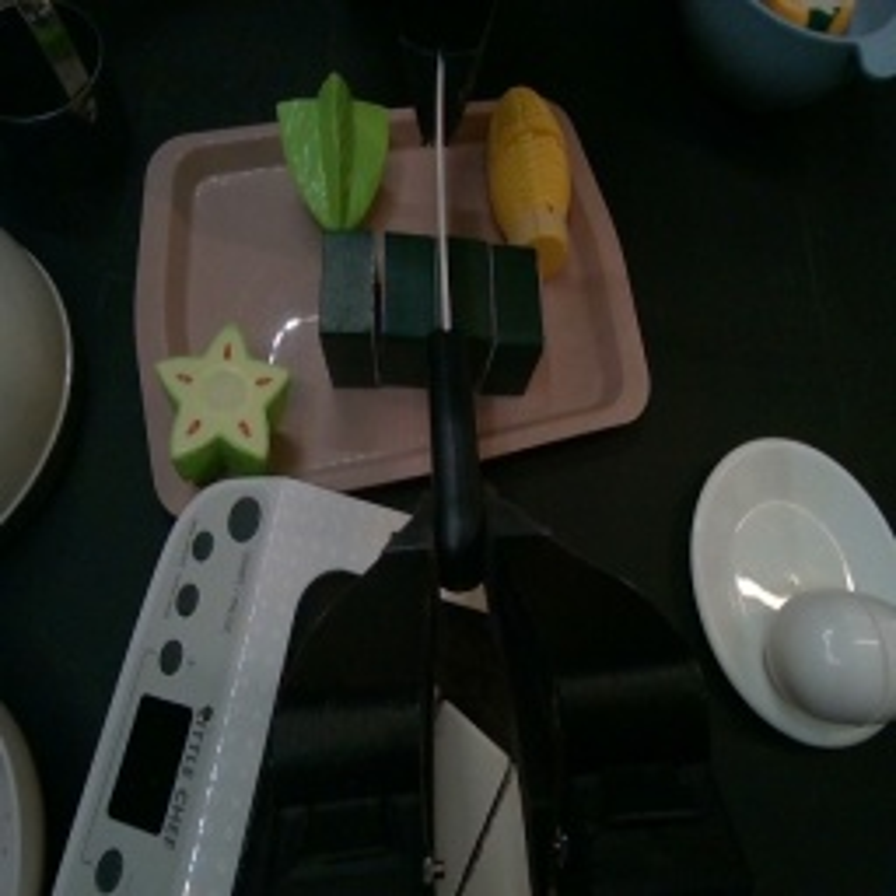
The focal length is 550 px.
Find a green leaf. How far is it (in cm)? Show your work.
Location: (344, 148)
Endpoints: (285, 154), (383, 154)
Size in the image = 383 − 285 = 98 px
Real size ≈ 4.8 cm
Depth = focal length × real size / size in the image = 550 × 4.8 / 98 = 26.9 cm
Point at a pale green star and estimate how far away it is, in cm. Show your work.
Location: (218, 397)
Endpoints: (177, 412), (284, 394)
Size in the image = √((284 − 177)² + (412 − 394)²) = 109 px
Real size ≈ 4.0 cm
Depth = focal length × real size / size in the image = 550 × 4.0 / 109 = 20.2 cm
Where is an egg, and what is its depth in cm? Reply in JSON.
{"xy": [831, 659], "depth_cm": 19.8}
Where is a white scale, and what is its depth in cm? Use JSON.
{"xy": [229, 649], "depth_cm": 18.7}
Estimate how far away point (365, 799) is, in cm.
7.2
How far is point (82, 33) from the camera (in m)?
0.269
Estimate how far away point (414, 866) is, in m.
0.068
